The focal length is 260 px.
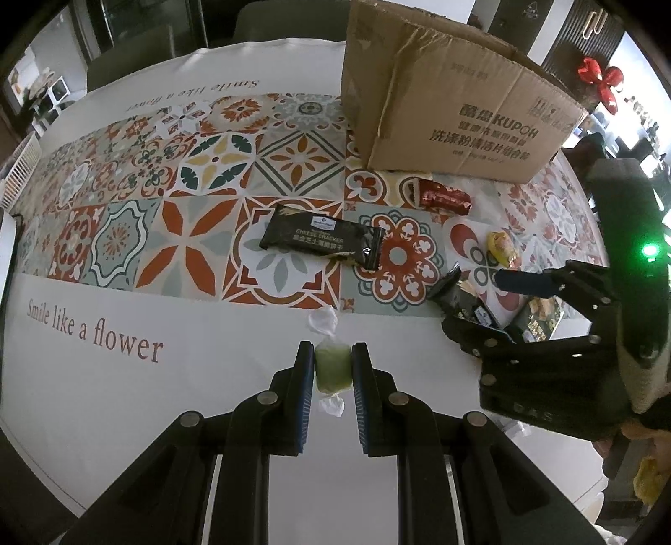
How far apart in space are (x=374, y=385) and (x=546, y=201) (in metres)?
0.366

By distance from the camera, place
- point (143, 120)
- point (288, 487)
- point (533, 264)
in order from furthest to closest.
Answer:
point (143, 120) > point (533, 264) > point (288, 487)

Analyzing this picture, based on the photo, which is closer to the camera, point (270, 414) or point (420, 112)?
point (270, 414)

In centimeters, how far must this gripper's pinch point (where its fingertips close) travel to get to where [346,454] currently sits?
8.7

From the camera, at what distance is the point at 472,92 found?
13.2 centimetres

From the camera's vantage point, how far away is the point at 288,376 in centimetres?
9.8

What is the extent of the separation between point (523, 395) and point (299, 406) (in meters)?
0.098

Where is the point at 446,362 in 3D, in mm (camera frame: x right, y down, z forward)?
(88, 59, 179)

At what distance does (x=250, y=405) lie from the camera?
7.5cm

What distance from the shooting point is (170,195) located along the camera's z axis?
0.689 ft

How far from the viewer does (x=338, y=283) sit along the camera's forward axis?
193mm

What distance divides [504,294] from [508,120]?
0.163 meters

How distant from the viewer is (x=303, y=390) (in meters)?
0.088

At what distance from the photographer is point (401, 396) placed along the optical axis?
81 mm

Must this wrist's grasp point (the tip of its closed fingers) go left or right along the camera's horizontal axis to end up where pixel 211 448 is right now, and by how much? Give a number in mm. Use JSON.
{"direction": "left", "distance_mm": 37}

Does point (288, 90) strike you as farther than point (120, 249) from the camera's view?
Yes

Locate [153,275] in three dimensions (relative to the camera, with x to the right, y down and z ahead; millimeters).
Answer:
(-154, -8, 182)

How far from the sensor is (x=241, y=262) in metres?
0.192

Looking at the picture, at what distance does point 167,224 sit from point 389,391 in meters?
0.227

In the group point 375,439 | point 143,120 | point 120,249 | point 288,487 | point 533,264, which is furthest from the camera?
point 143,120

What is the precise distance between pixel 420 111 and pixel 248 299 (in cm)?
19.5

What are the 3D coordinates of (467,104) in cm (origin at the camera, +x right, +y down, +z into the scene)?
(10.7, -14.3, 14.6)

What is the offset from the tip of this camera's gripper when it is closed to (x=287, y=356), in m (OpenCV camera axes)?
(-0.031, 0.015, 0.042)

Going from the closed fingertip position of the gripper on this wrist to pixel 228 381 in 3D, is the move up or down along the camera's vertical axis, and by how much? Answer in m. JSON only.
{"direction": "down", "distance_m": 0.033}

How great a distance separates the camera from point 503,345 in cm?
11.2

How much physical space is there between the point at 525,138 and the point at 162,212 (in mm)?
367

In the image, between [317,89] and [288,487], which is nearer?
[288,487]
